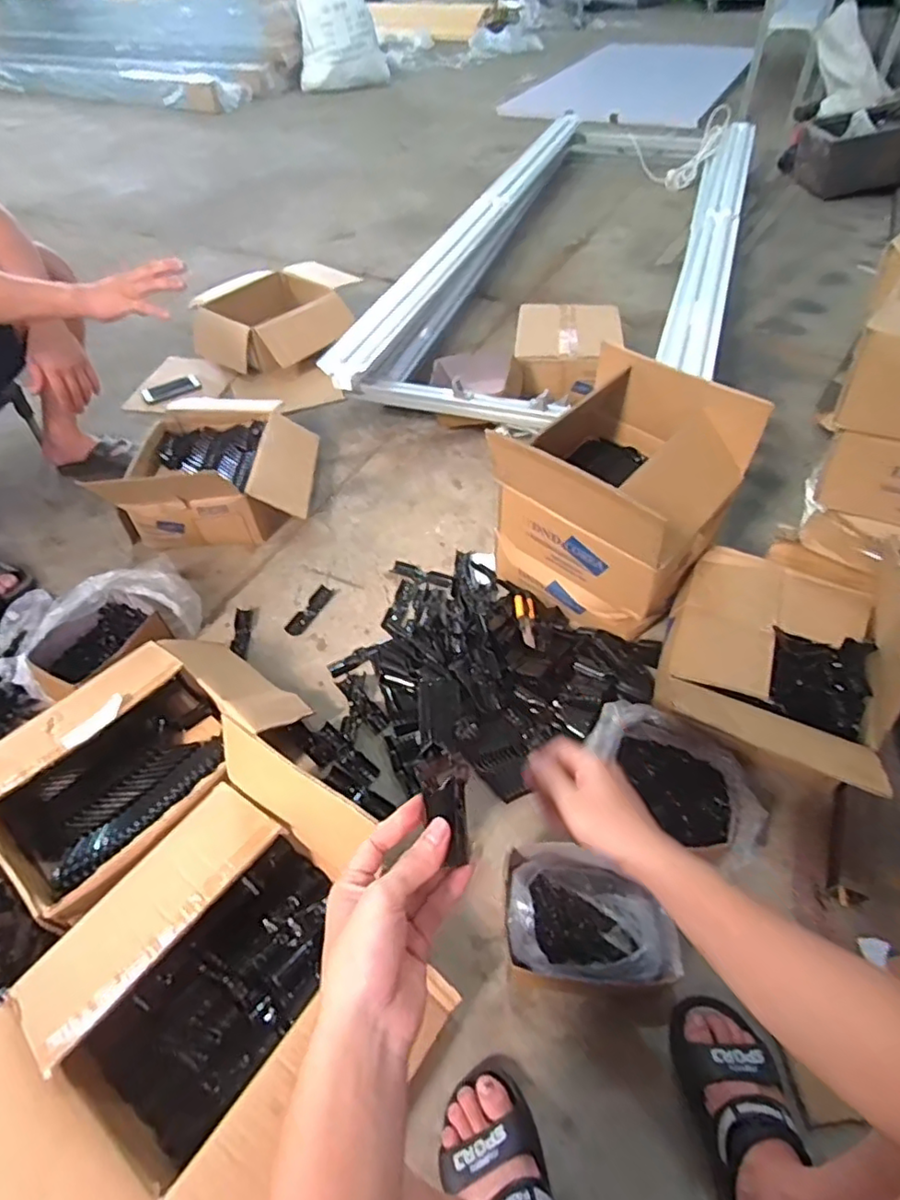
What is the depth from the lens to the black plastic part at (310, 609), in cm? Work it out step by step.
Edge pixels: (330, 588), (289, 635)
Physical size across the view ~ 12.3 cm
Size in pixels = sqrt((330 - 289)**2 + (635 - 588)**2) = 62 px
Focal length ~ 610 px
Distance = focal length * physical size / size in pixels = 610 * 12.3 / 62 = 121.0 cm
